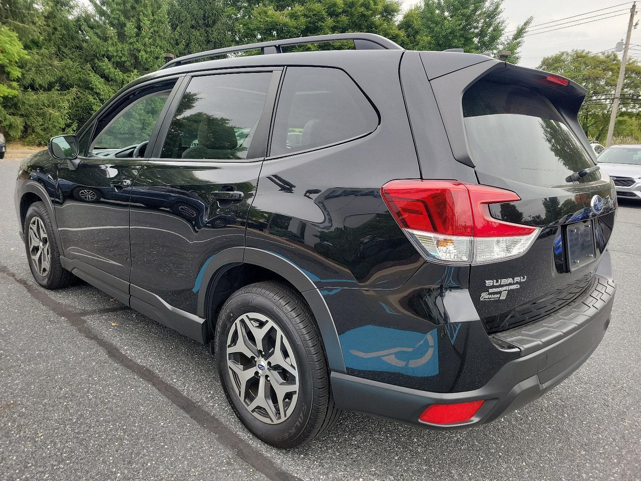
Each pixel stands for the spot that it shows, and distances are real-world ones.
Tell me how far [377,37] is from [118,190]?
1844 mm

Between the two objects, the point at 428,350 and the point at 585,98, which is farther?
the point at 585,98

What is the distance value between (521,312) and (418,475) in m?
0.87

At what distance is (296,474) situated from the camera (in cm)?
199

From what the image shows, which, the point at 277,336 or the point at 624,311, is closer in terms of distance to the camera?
the point at 277,336

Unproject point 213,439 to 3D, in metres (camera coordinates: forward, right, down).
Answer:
(2.20, -0.51, 0.95)

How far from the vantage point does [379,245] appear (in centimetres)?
168

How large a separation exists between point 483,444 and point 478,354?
2.97ft

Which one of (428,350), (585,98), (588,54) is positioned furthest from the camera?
(588,54)

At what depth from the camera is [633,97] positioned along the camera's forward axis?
3753cm

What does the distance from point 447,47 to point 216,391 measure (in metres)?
27.5

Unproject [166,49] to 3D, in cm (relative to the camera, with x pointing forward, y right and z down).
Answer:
(3005, -1011, -1250)

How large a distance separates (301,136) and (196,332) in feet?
3.95

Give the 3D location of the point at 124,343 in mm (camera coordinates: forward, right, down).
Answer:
(3164, -1355, 713)

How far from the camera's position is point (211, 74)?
103 inches

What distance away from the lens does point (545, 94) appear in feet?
7.27

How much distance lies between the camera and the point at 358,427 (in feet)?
7.68

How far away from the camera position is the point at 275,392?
2.08 metres

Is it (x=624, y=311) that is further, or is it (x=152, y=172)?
(x=624, y=311)

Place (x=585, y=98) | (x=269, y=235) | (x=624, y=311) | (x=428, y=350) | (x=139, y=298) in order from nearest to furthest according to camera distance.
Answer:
(x=428, y=350), (x=269, y=235), (x=585, y=98), (x=139, y=298), (x=624, y=311)

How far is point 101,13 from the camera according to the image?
28422 millimetres

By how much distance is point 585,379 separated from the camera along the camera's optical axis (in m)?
2.93

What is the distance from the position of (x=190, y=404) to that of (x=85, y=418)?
52 cm
